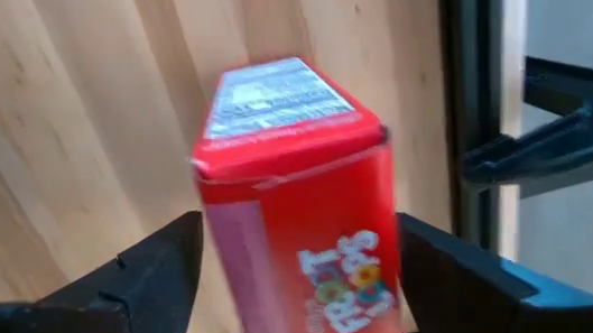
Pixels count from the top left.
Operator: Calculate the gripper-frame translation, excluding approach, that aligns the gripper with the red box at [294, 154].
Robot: Jog 0.5 cm to the left and 3.2 cm up.
